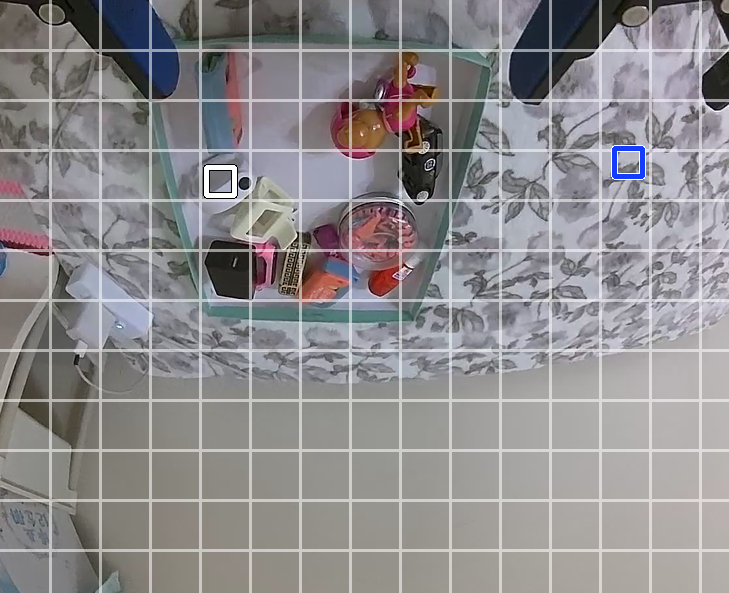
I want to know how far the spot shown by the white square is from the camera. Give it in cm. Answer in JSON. {"estimate_cm": 26.5}
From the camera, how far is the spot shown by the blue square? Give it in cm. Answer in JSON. {"estimate_cm": 32.0}
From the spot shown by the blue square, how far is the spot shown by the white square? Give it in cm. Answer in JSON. {"estimate_cm": 37.6}
